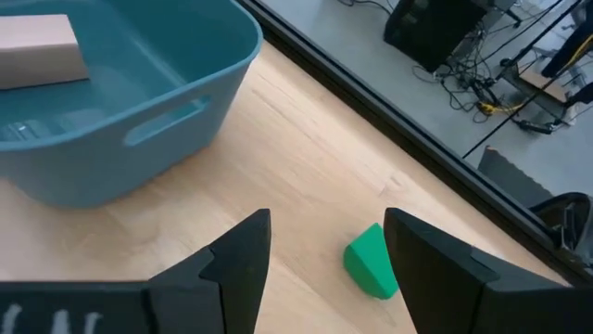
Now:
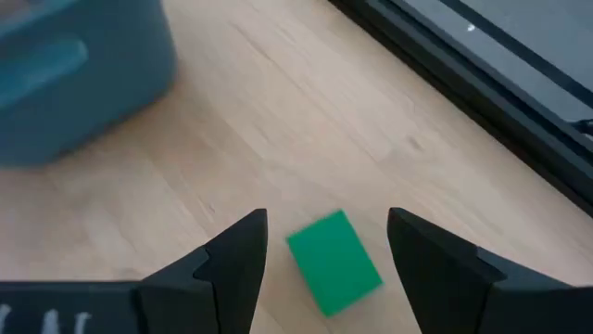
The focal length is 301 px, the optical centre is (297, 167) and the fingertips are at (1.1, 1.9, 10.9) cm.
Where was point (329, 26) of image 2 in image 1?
[322, 97]
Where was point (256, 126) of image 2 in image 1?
[289, 168]
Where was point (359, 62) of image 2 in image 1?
[348, 126]
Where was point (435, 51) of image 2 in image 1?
[399, 121]
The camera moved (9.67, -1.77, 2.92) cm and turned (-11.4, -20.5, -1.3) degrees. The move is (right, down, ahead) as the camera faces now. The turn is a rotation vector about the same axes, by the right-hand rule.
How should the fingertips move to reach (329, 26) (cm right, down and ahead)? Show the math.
Match in image 1: (322, 97)
Lens distortion: small
Without the rotation = (322, 97) rotated by (11.4, 20.5, 1.3) degrees = (449, 20)
Parallax in x = 449 - 329 = 120 px
Pixels from centre = 449 - 297 = 152 px
Depth = (focal length · move right - pixels from centre · move ahead) / parallax = (301 · 9.67 - 152 · 2.92) / 120 = (2910.67 - 443.84) / 120 = 2466.83 / 120 = 20.6 cm
Right of the camera = (x - centre x) · depth / focal length = (329 - 297) · 20.6 / 301 = 2.2 cm
Down from the camera = (y - centre y) · depth / focal length = (26 - 167) · 20.6 / 301 = -9.6 cm
From the fingertips = (right, down, depth) - fingertips = (2.2, -9.6, 20.6) - (1.1, 1.9, 10.9) = (1.1, -11.5, 9.7) cm
Would closing now pinch that exact spot? no
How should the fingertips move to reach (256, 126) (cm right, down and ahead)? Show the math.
Match in image 1: (289, 168)
Lens distortion: small
Without the rotation = (289, 168) rotated by (11.4, 20.5, 1.3) degrees = (403, 106)
Parallax in x = 403 - 256 = 147 px
Pixels from centre = 403 - 297 = 106 px
Depth = (focal length · move right - pixels from centre · move ahead) / parallax = (301 · 9.67 - 106 · 2.92) / 147 = (2910.67 - 309.52) / 147 = 2601.15 / 147 = 17.7 cm
Right of the camera = (x - centre x) · depth / focal length = (256 - 297) · 17.7 / 301 = -2.4 cm
Down from the camera = (y - centre y) · depth / focal length = (126 - 167) · 17.7 / 301 = -2.4 cm
From the fingertips = (right, down, depth) - fingertips = (-2.4, -2.4, 17.7) - (1.1, 1.9, 10.9) = (-3.5, -4.3, 6.8) cm
Would closing now pinch that exact spot? no
